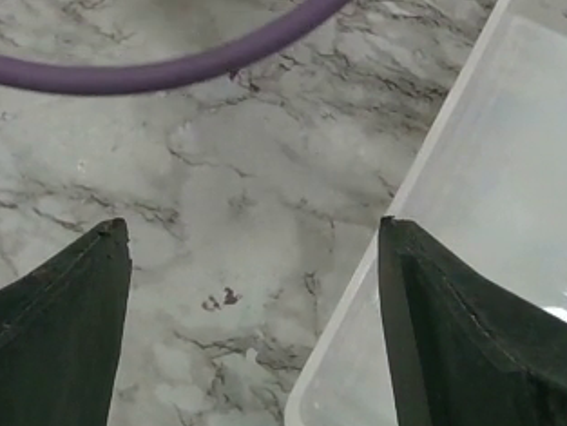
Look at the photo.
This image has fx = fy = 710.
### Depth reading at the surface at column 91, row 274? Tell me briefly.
Roughly 11.9 cm.

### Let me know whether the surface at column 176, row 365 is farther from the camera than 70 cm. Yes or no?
No.

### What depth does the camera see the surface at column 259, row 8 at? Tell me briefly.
About 44.4 cm.

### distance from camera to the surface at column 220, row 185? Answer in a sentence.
That's 41.9 cm.

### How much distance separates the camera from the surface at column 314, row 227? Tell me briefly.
Estimated at 41.0 cm.

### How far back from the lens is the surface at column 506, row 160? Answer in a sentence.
I'd estimate 41.1 cm.

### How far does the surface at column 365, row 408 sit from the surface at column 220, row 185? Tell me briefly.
Somewhere around 14.7 cm.

